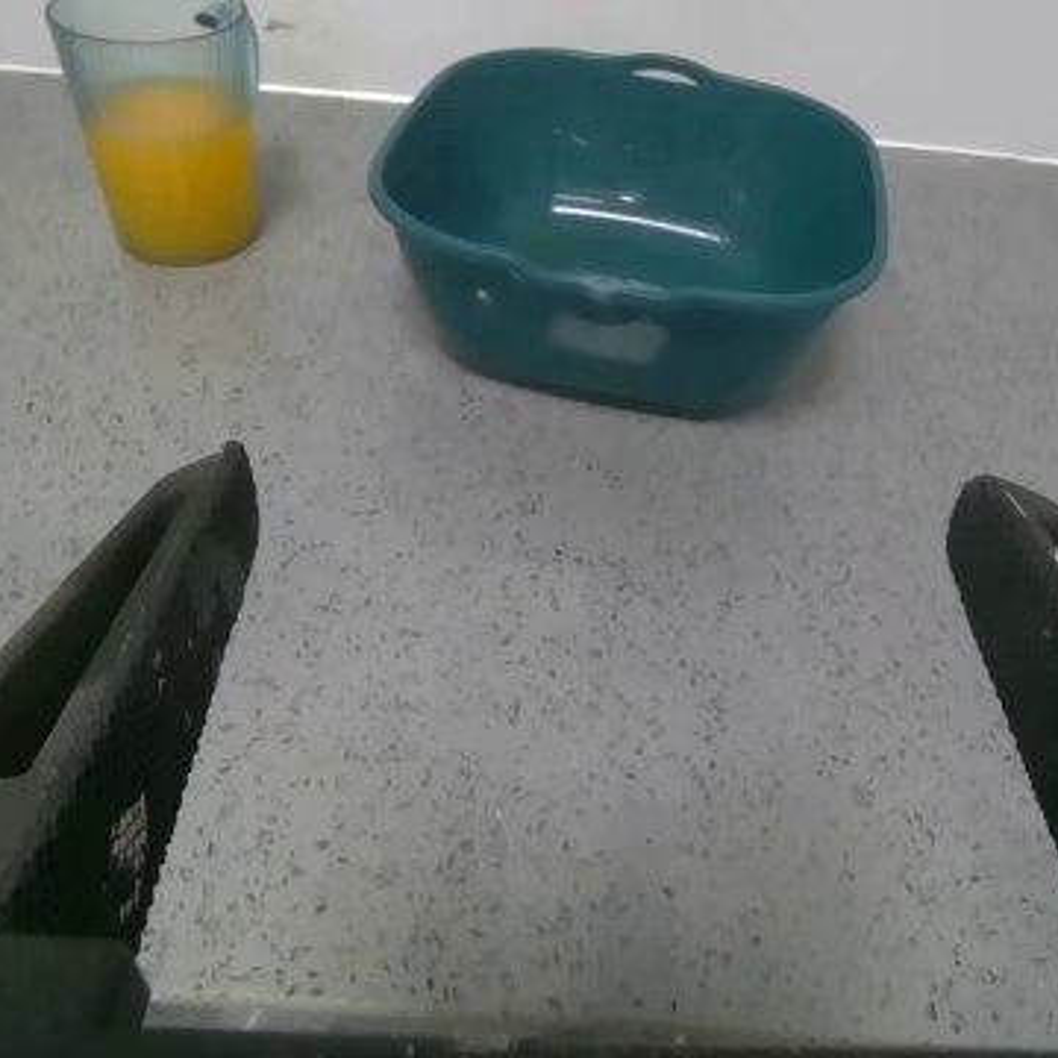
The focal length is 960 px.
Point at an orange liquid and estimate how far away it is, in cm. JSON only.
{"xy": [166, 133], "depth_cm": 46.9}
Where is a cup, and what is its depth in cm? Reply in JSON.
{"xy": [160, 57], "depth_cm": 44.4}
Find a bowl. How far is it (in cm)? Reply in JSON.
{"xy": [630, 201], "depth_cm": 55.0}
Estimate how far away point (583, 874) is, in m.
0.326
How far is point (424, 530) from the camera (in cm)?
41.9
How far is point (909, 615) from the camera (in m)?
0.411
